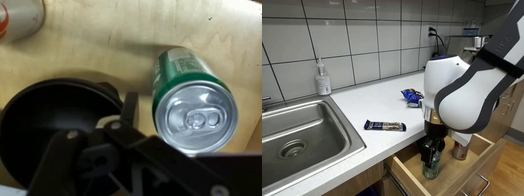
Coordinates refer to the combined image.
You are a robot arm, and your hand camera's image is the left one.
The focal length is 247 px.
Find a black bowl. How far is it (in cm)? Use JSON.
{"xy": [52, 112], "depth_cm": 21.9}
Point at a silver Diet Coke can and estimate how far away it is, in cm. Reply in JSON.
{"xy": [5, 15], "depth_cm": 17.2}
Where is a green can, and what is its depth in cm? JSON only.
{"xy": [198, 119], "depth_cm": 15.8}
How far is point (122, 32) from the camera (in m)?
0.24
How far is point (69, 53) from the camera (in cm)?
24.4
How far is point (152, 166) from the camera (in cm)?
8.6
